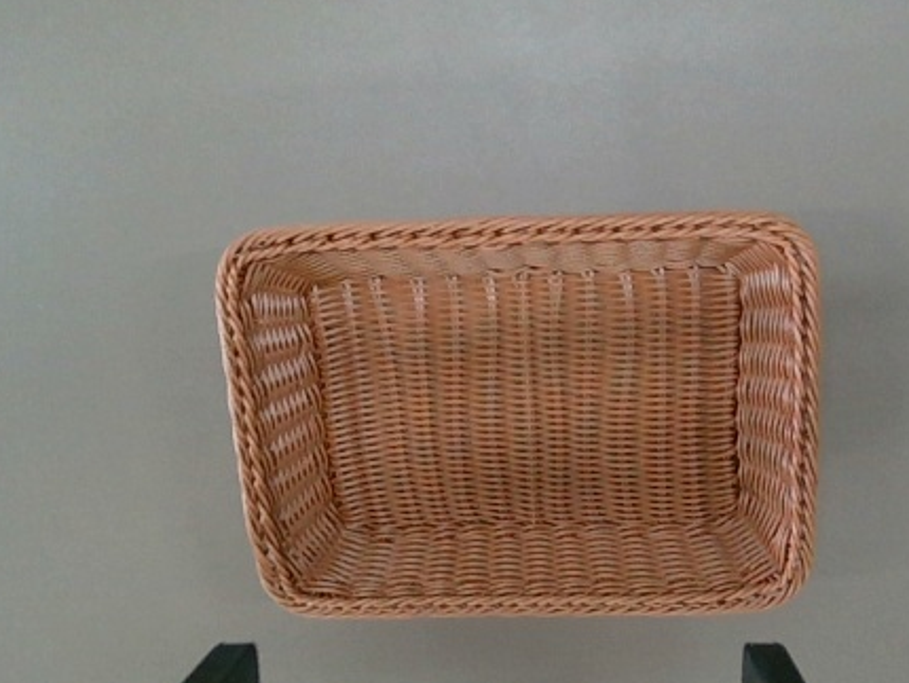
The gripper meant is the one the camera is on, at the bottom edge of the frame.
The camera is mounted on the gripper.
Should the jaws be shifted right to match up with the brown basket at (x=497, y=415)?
No
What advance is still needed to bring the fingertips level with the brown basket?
371 mm
